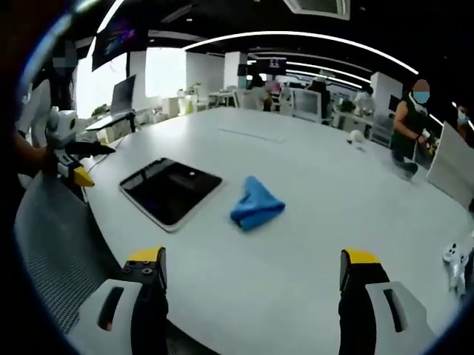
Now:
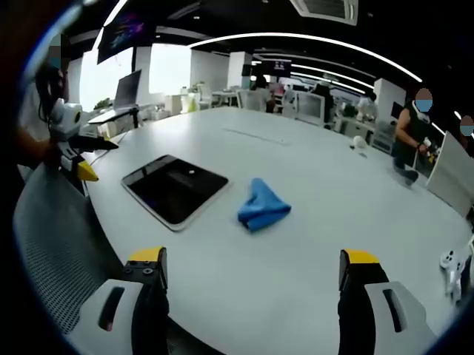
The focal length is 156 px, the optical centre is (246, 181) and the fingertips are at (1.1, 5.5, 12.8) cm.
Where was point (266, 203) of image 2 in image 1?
[259, 201]
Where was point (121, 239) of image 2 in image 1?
[118, 241]
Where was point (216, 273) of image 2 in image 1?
[211, 272]
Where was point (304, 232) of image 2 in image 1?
[299, 229]
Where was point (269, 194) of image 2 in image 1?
[262, 192]
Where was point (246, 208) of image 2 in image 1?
[240, 207]
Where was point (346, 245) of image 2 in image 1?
[343, 242]
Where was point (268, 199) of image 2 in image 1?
[261, 197]
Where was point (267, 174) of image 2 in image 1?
[262, 171]
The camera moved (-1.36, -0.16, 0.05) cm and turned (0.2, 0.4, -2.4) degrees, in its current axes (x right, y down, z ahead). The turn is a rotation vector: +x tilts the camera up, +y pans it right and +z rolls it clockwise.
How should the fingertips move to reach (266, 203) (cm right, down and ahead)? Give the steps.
Same point in image 1: (259, 201)
Lens distortion: small
With the camera's turn undone = (259, 201) rotated by (-0.2, -0.4, 2.4) degrees = (257, 202)
Shift in x = 257 - 266 = -9 px, too small to triangulate
Estimated depth ≈ 25.1 cm
Right of the camera ≈ 3.2 cm
Down from the camera ≈ 3.7 cm
From the fingertips = (right, down, depth) - fingertips = (3.2, 3.7, 25.1) - (1.1, 5.5, 12.8) = (2.1, -1.8, 12.3) cm
If I closed now, would that point be between the fingertips? no
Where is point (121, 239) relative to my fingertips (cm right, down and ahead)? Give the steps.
Same point in image 1: (118, 241)
Lens distortion: too large to triangulate
Estimated depth ≈ 17.6 cm
Right of the camera ≈ -20.1 cm
Down from the camera ≈ 9.3 cm
From the fingertips = (right, down, depth) - fingertips = (-20.1, 9.3, 17.6) - (1.1, 5.5, 12.8) = (-21.2, 3.8, 4.8) cm
If I closed now, would that point be between the fingertips? no
